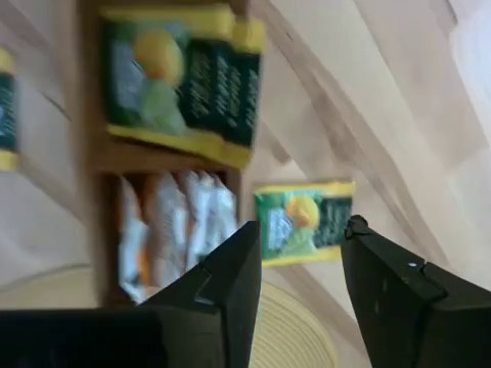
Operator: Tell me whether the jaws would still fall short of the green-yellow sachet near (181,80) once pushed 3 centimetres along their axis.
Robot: yes
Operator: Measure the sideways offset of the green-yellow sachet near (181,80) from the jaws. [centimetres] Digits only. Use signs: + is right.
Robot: -5.5
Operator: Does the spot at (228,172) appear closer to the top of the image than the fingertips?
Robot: yes
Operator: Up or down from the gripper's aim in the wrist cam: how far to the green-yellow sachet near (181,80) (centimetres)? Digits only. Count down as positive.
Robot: -4.6
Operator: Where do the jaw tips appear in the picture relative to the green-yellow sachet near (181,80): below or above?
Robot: below
